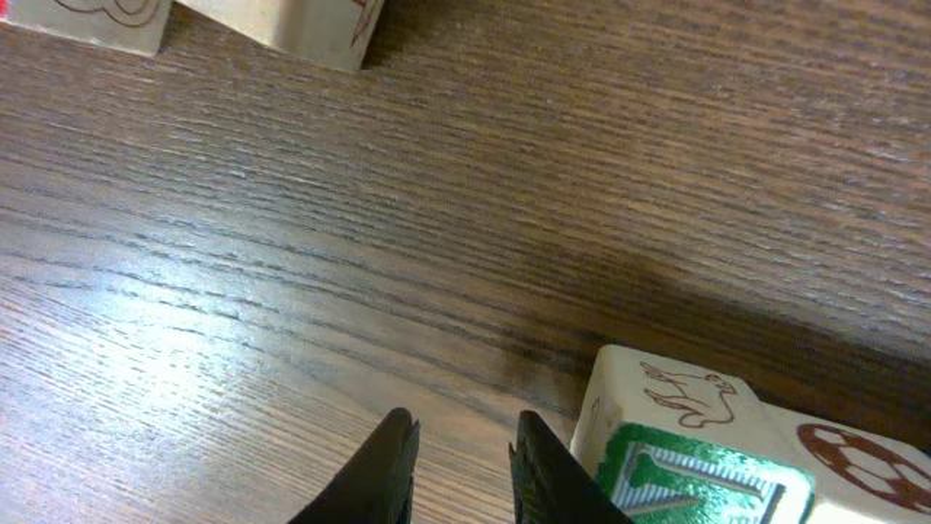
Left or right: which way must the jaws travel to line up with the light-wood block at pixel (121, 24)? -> left
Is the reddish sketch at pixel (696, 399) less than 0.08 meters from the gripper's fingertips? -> Yes
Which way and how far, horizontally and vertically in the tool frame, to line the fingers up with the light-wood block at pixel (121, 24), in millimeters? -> 70 left and 75 up
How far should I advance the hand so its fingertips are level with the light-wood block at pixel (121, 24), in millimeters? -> 35
